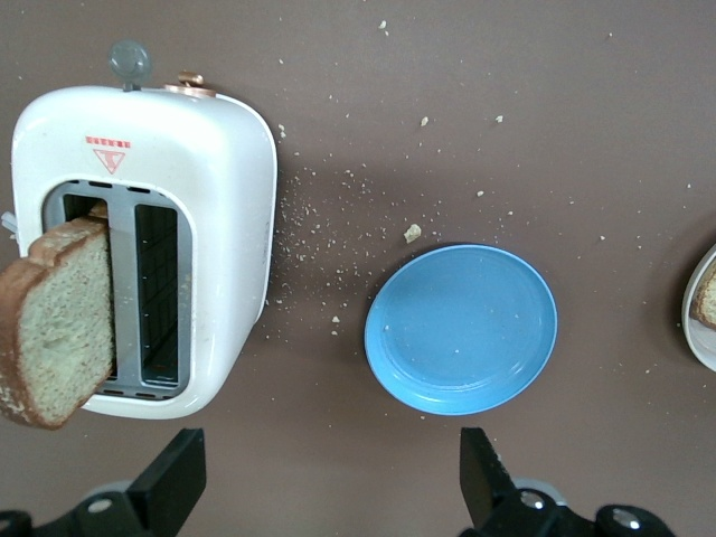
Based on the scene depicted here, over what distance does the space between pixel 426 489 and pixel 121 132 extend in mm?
521

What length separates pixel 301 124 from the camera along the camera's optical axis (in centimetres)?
38.9

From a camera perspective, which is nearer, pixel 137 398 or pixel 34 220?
pixel 34 220

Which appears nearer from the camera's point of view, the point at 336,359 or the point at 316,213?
the point at 316,213

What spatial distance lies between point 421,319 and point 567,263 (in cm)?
16.1

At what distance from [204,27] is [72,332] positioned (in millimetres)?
268

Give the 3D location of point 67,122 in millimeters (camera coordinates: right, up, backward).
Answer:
(-160, 82, -233)

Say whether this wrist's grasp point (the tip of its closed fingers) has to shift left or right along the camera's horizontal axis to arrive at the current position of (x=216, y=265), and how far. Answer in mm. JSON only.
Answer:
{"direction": "left", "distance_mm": 80}

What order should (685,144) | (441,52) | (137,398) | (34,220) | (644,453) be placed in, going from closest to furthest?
(34,220) → (137,398) → (441,52) → (685,144) → (644,453)

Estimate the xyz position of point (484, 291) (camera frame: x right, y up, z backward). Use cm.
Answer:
(12.6, -1.9, -44.5)

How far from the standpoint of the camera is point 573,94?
0.386 m

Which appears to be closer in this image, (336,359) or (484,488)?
(484,488)

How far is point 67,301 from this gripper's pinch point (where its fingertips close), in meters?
0.175

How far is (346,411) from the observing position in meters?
0.504

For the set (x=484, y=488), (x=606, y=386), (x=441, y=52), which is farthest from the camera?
(x=606, y=386)

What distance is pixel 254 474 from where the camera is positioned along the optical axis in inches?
21.16

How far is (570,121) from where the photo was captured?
1.291ft

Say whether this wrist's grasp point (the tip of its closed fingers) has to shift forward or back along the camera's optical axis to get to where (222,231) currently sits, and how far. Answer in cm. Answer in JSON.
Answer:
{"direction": "forward", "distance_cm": 10.1}

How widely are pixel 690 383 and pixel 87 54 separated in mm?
704

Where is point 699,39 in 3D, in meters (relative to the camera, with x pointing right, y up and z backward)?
(0.291, 0.201, -0.372)

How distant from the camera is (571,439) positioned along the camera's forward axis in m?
0.526

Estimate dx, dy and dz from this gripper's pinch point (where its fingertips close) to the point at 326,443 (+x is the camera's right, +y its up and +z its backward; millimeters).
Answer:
(-33, -143, -357)

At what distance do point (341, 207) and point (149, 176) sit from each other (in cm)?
20.0

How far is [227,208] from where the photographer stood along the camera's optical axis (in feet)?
0.869

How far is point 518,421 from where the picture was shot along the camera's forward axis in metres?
0.515

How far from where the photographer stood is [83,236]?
245 millimetres

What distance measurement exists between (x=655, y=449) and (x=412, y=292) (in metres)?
0.383
